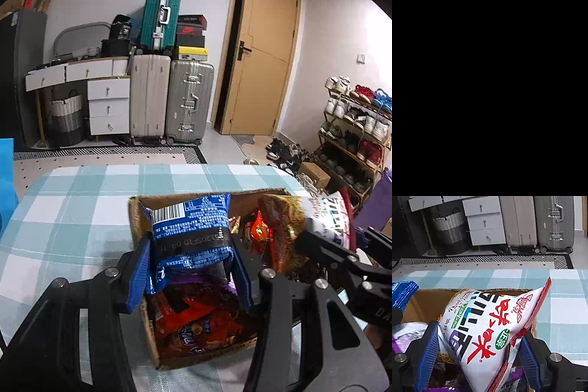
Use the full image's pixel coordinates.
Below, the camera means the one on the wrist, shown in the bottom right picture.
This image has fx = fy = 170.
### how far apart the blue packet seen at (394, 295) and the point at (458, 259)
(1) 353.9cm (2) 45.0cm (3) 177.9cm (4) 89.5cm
(3)

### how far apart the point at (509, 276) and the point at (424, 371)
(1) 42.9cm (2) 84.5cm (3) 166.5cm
(1)

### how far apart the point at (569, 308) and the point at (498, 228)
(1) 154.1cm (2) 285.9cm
(1)

